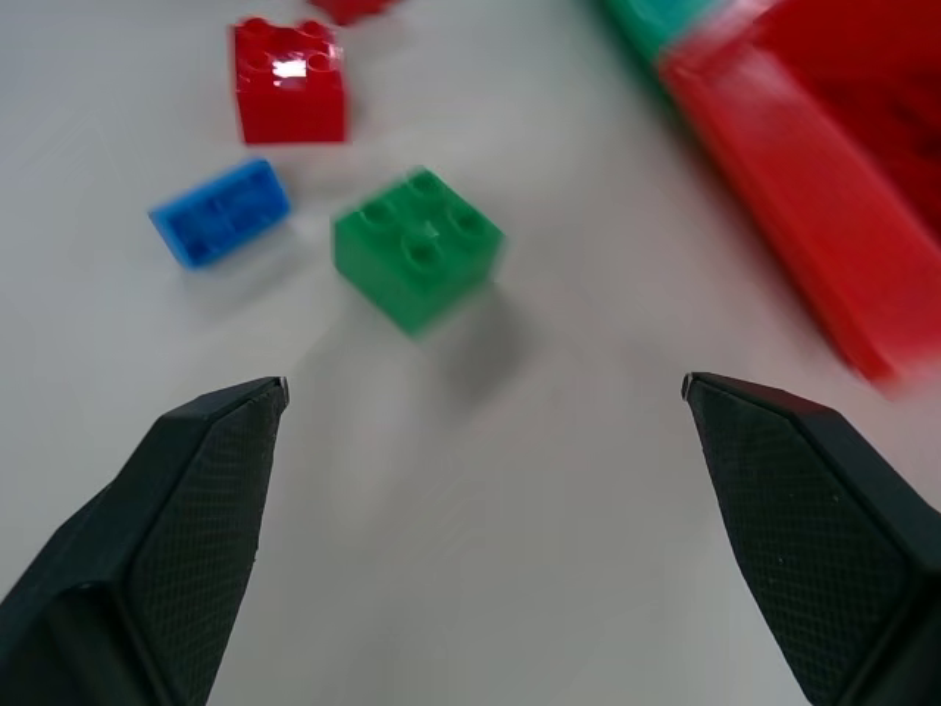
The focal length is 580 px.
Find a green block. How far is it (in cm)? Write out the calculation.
Position in the image: (416, 246)
Opposite edges: (369, 200), (464, 295)
Apparent size = sqrt((464 - 369)**2 + (295 - 200)**2) = 134 px
Real size ~ 3.7 cm
Depth = focal length * real size / apparent size = 580 * 3.7 / 134 = 16.0 cm
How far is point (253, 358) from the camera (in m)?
0.158
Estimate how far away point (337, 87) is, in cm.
17.5
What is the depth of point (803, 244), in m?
0.171
